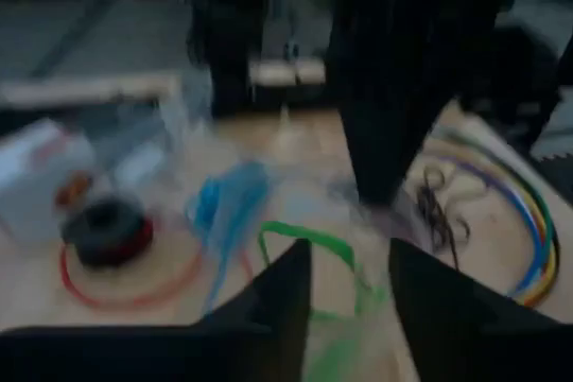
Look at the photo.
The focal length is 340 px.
the white box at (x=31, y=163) horizontal side vs hand: left
forward fingertip travel left to the white box: 0.20 meters
